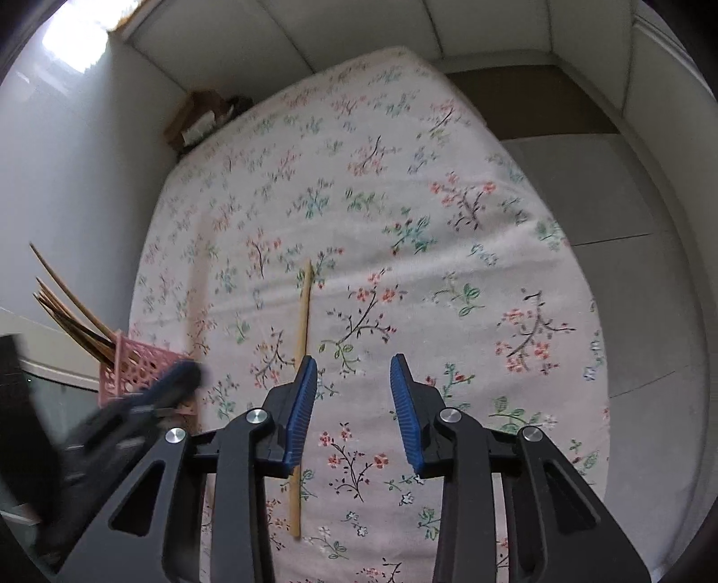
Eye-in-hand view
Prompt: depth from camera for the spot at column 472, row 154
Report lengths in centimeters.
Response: 20.3

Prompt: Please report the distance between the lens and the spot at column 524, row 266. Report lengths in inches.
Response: 6.4

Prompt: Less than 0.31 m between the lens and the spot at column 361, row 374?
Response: Yes.

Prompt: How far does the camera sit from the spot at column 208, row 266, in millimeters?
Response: 308

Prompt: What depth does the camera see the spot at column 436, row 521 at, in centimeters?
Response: 13.3

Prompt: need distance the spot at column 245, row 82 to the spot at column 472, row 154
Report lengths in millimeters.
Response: 860

